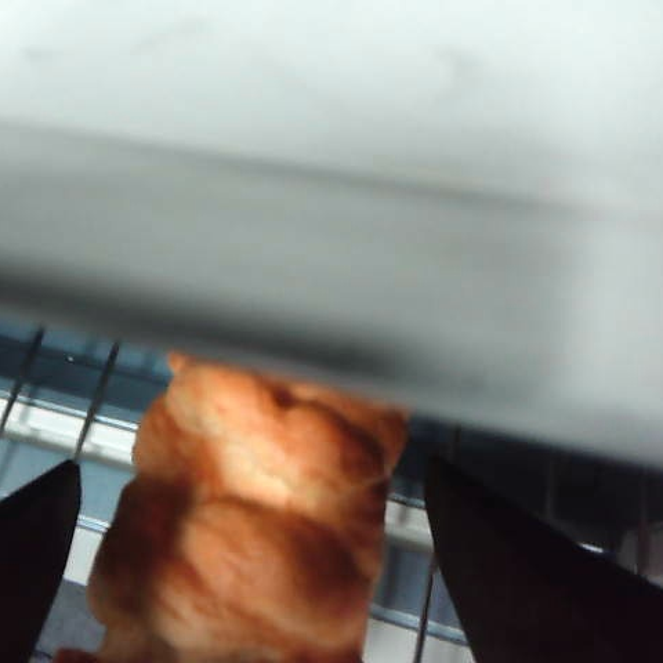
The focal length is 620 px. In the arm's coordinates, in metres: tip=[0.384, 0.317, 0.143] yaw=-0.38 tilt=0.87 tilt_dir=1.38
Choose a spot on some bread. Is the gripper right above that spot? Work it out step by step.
Bread: pixel (238, 555)
Going straight down, the gripper lands at: (256, 479)
Gap right in the picture ≈ 0.000 m
Gap up in the picture ≈ -0.016 m
Picture right, in the arm's axes = (cos(yaw), sin(yaw)) = (cos(-0.38), sin(-0.38)) = (0.929, -0.371)
Picture up, in the arm's axes = (-sin(yaw), cos(yaw)) = (0.371, 0.929)
Move = gap right × picture right + gap up × picture up = 0.000 × (0.929, -0.371) + (-0.016) × (0.371, 0.929) = (-0.006, -0.015) m
Goal = tip + move = (0.384, 0.317) + (-0.006, -0.015) = (0.378, 0.302) m
Distance to move = √((-0.006)² + (-0.015)²) = 0.016 m
Lined up (within 0.02 m)? 0.016 < 0.02, so yes
